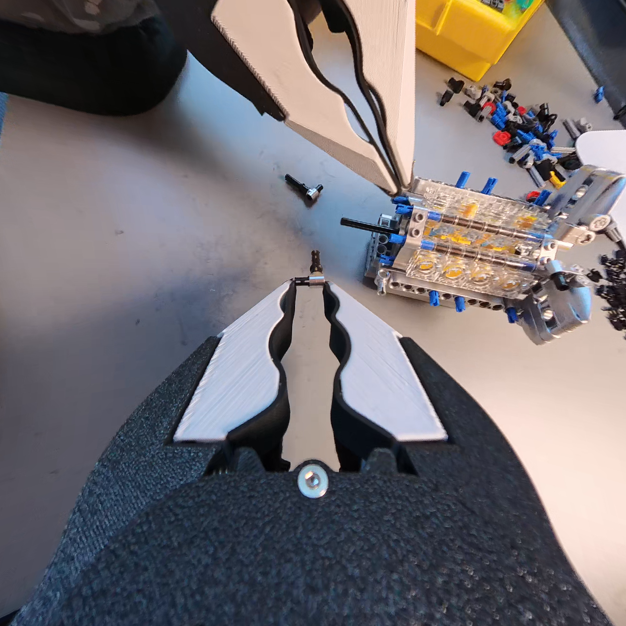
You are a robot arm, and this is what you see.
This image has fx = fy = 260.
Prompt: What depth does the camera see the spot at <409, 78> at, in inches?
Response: About 4.2 inches

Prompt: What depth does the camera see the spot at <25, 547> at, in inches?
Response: About 5.5 inches

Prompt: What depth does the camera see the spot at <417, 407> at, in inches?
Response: About 2.8 inches

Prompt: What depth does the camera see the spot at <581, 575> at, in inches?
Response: About 6.2 inches

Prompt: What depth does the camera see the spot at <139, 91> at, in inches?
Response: About 8.7 inches

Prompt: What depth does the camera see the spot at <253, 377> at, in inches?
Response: About 3.1 inches

